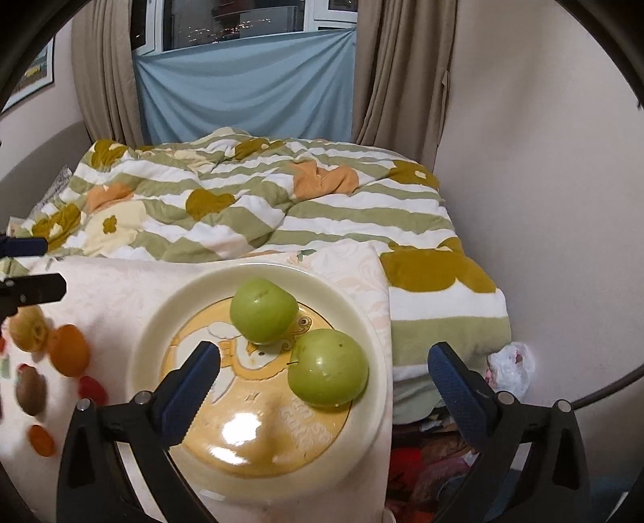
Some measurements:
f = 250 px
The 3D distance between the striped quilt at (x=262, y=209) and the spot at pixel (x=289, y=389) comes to 490 mm.
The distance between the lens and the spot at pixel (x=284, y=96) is 1071 mm.
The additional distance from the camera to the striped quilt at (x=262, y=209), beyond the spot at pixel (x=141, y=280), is 338 mm.
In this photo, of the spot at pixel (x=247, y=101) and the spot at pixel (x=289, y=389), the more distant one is the spot at pixel (x=247, y=101).
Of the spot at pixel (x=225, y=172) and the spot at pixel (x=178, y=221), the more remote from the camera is the spot at pixel (x=225, y=172).
